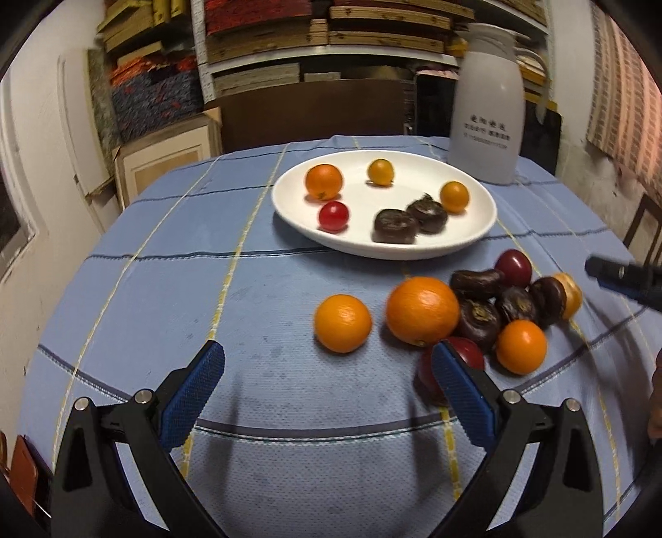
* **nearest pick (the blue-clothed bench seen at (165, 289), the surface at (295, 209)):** blue-clothed bench seen at (165, 289)
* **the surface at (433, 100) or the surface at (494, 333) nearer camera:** surface at (494, 333)
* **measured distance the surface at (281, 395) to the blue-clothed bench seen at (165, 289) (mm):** 162
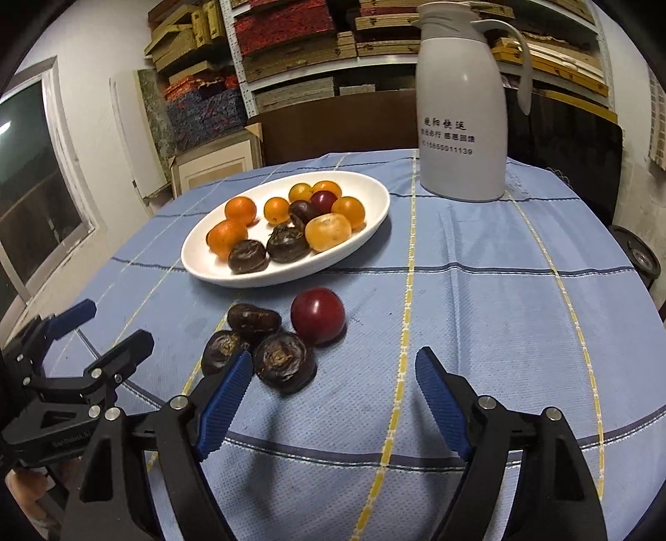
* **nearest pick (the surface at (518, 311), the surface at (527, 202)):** surface at (518, 311)
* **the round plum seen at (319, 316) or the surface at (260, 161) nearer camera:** round plum seen at (319, 316)
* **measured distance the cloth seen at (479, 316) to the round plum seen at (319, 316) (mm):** 122
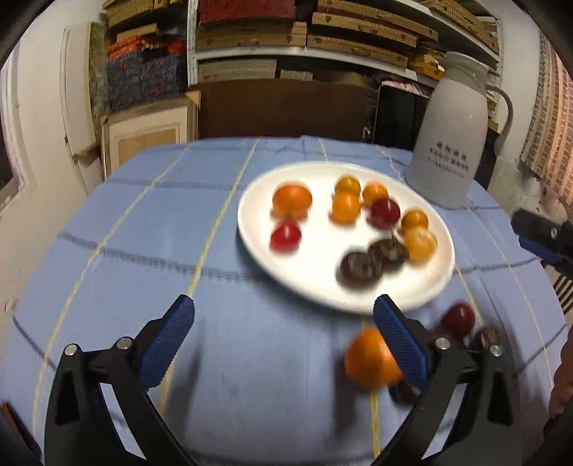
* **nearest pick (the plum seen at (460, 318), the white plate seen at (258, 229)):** plum
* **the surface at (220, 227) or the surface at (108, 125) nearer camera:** surface at (220, 227)
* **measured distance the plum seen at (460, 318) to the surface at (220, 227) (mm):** 275
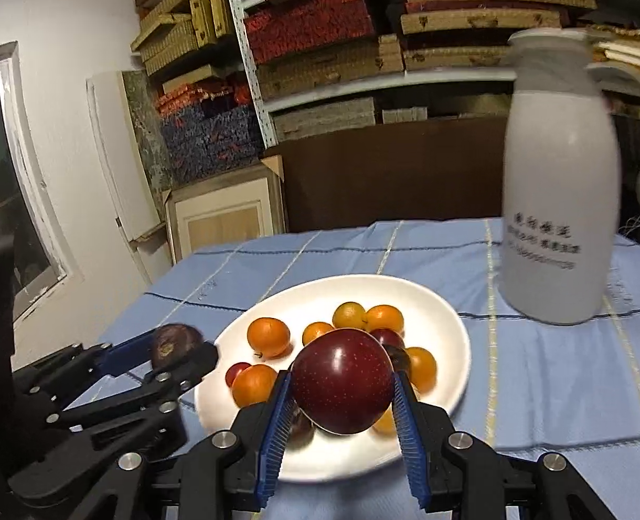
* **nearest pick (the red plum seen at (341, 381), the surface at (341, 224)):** red plum seen at (341, 381)
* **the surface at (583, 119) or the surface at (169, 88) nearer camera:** surface at (583, 119)
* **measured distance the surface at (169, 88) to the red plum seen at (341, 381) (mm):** 1692
